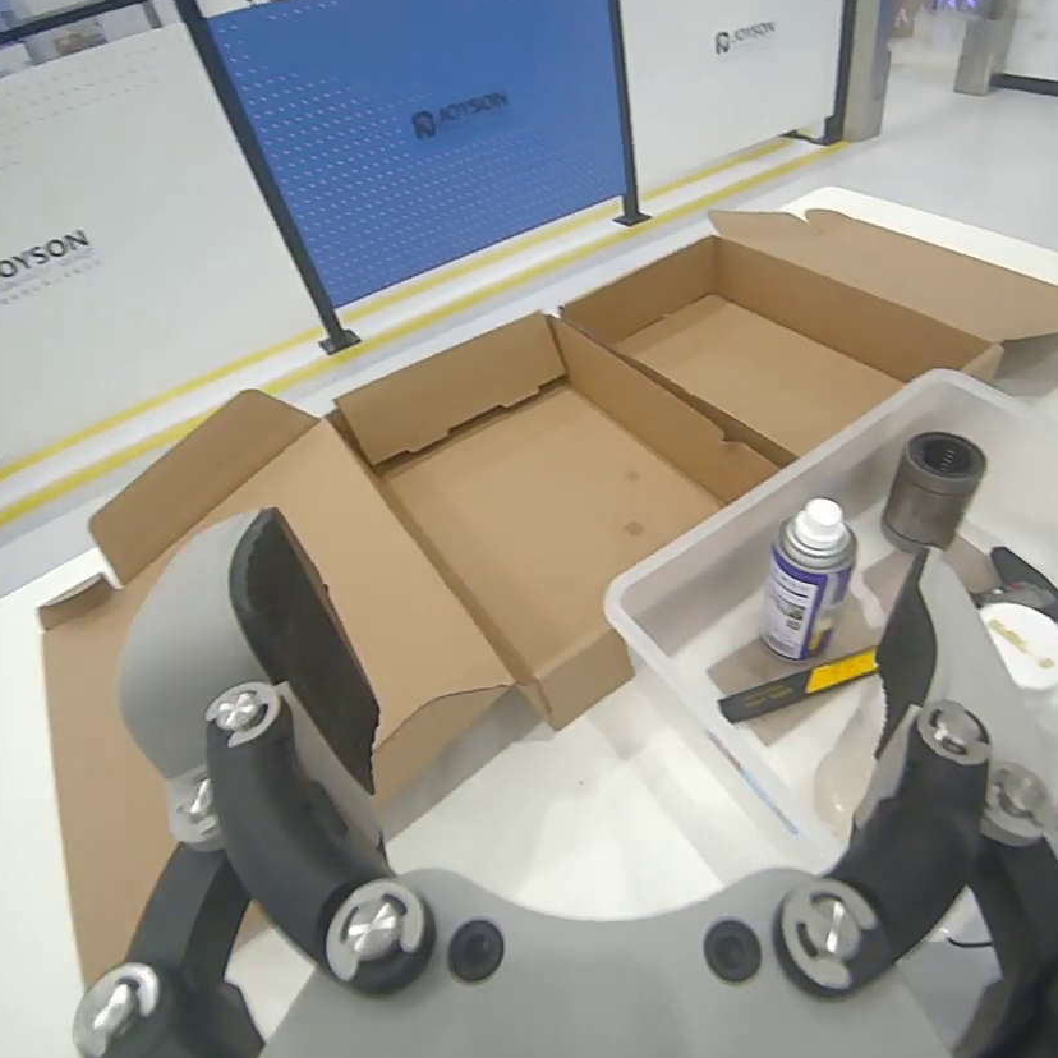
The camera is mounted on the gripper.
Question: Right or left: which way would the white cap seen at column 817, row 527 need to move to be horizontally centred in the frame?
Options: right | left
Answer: left

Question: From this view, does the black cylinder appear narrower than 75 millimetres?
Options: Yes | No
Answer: Yes

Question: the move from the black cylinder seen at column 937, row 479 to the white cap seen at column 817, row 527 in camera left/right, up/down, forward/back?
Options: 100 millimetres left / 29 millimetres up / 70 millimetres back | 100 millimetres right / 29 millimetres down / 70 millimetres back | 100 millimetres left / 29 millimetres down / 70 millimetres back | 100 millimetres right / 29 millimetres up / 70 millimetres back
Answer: 100 millimetres left / 29 millimetres down / 70 millimetres back

